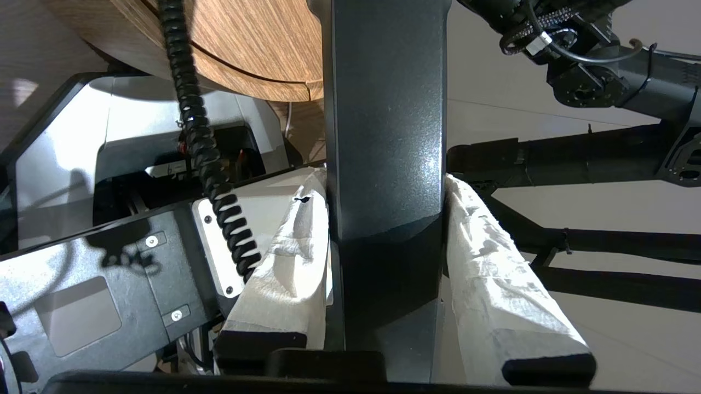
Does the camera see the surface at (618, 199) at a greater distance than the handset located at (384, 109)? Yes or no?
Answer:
yes
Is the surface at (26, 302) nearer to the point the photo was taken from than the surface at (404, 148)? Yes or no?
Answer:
no
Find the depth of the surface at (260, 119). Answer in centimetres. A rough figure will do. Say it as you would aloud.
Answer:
sixty-five centimetres
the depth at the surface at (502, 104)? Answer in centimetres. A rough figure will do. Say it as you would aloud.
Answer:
seventy-seven centimetres
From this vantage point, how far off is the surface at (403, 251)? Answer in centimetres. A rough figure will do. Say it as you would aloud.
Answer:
twelve centimetres
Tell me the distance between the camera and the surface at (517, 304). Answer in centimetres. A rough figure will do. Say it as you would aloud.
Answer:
eight centimetres
